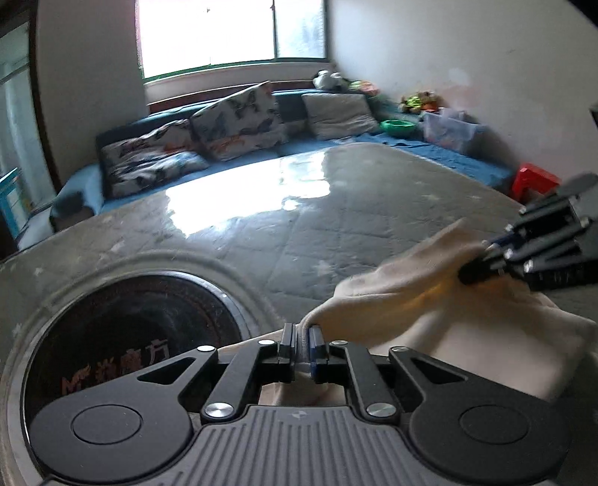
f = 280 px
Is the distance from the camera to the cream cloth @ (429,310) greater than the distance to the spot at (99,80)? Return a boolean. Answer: false
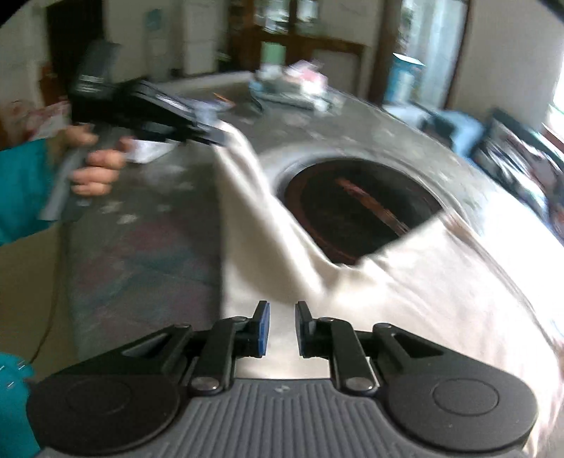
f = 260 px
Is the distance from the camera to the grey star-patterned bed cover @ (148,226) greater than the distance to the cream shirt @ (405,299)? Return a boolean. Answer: true
